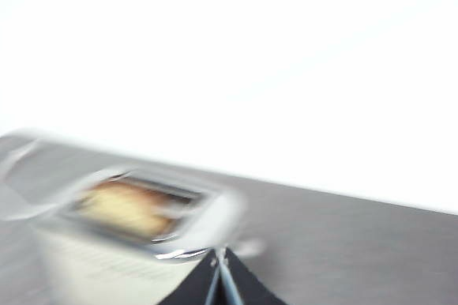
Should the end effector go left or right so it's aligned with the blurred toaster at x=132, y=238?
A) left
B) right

A

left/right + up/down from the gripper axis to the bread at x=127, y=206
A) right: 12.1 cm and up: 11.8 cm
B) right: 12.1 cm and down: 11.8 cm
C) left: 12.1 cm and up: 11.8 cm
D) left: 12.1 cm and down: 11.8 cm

D

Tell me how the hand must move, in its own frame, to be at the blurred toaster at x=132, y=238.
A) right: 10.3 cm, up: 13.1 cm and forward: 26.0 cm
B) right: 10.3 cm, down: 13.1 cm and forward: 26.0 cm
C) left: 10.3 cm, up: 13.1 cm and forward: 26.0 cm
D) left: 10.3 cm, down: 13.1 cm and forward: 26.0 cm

D

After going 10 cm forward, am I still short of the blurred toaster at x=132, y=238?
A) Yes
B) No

A

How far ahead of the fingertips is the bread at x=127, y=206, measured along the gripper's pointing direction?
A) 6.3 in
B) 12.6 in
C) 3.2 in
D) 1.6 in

B

